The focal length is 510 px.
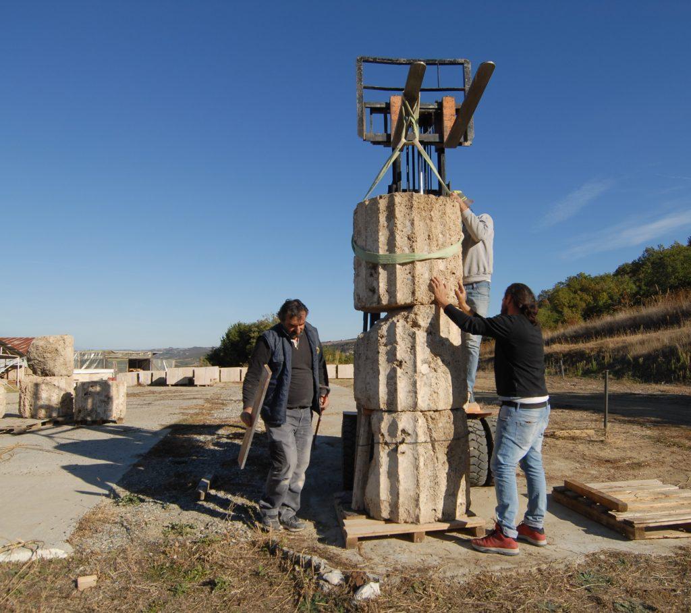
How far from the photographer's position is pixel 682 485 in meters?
5.34

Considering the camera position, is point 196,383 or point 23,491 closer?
point 23,491

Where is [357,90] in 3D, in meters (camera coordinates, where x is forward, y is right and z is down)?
(6.65, 0.16, -2.83)

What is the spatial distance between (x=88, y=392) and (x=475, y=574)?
843 cm

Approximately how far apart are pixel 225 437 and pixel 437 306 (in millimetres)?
5437

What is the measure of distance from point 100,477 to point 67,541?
2.01 meters

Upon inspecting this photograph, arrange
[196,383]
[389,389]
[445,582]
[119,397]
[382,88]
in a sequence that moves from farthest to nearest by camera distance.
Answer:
[196,383], [119,397], [382,88], [389,389], [445,582]

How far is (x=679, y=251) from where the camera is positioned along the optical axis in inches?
1075

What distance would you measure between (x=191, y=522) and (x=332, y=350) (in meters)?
23.3

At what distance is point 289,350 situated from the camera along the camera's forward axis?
4535 millimetres

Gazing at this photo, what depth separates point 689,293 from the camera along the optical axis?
21938mm

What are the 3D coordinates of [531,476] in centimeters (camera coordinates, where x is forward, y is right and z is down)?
(393, 144, 132)

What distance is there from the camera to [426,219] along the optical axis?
14.0 ft

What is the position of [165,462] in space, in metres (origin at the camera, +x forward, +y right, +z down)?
(6.71, -2.38, 2.07)

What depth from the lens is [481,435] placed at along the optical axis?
5.24 metres

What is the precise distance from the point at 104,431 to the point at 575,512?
25.4 ft

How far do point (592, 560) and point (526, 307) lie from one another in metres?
1.89

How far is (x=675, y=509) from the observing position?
13.8 feet

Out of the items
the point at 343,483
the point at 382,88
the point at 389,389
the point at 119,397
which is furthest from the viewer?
the point at 119,397

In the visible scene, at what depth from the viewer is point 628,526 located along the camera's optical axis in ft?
13.2

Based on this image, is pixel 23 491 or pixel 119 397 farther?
pixel 119 397

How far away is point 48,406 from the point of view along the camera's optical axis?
9.91 metres
